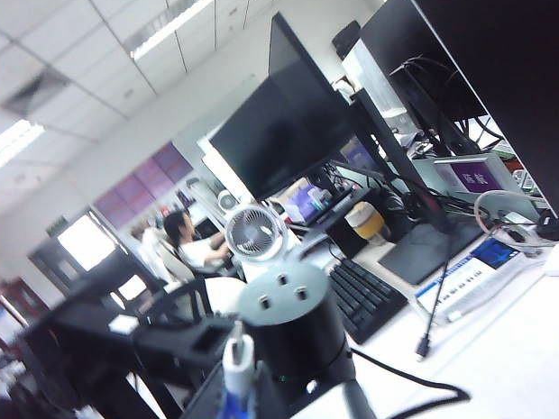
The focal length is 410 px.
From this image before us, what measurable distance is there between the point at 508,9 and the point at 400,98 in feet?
2.370

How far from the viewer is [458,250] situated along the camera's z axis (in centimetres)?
86.5

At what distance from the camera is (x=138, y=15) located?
3361 millimetres

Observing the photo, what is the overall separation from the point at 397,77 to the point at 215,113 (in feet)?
14.589

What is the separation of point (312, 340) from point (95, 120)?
4.730 m

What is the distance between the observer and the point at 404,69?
2.927 feet

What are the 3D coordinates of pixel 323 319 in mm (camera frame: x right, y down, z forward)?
(27, 67, 251)

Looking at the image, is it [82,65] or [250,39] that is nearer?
[82,65]

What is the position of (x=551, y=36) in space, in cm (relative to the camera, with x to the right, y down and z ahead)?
(19.0, -12.1, 28.4)

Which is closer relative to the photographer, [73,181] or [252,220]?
[252,220]

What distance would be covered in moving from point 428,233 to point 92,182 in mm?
4769

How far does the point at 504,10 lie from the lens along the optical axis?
11.90 inches

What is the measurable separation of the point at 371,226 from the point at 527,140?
82.0cm

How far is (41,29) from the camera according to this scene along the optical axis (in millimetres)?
2752

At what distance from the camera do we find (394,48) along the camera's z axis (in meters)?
0.921

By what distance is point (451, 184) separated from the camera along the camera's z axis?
3.040 ft

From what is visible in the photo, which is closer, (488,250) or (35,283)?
(488,250)

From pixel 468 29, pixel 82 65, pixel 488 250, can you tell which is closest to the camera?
pixel 468 29

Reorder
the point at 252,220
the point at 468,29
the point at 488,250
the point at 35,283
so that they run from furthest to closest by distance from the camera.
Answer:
the point at 35,283
the point at 252,220
the point at 488,250
the point at 468,29

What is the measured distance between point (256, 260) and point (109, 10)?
8.240ft

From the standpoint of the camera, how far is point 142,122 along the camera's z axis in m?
5.050

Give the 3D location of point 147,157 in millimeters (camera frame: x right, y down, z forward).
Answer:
(-1620, -642, 5058)

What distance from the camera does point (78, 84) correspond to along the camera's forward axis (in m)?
3.620
